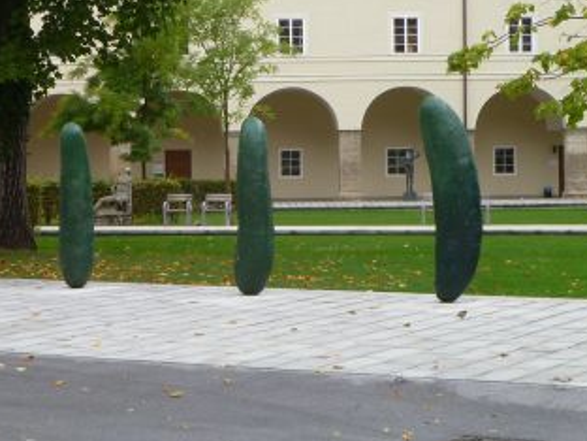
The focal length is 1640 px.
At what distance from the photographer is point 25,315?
14168mm

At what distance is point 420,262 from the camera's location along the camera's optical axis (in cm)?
2115

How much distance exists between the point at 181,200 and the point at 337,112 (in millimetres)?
12193

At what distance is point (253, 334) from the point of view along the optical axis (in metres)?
12.7

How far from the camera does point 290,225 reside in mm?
33524

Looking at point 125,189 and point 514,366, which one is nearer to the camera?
point 514,366

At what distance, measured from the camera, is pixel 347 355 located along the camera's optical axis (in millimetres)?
11472

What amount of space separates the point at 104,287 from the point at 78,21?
180 inches

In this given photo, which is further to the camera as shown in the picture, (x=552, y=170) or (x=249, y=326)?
(x=552, y=170)

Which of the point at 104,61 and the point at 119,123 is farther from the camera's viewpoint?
the point at 119,123

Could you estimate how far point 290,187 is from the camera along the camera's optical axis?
53777mm

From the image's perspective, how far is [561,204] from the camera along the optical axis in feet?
150

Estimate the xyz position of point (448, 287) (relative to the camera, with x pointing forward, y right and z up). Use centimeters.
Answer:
(1511, 142, -61)

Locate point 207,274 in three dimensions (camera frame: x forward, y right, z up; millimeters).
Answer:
(18831, -984, -615)

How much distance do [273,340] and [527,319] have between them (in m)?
2.47

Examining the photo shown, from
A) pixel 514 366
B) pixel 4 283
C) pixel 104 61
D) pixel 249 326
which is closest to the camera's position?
pixel 514 366

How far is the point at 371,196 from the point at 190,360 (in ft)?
139

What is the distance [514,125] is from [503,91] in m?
42.1

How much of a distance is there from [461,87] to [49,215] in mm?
20114

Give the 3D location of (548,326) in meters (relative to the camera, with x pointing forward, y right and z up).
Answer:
(13.10, 2.02, -0.84)

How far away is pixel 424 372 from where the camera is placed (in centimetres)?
1059

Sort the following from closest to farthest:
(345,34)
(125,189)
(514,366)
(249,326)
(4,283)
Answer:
(514,366), (249,326), (4,283), (125,189), (345,34)

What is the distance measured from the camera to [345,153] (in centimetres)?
5052
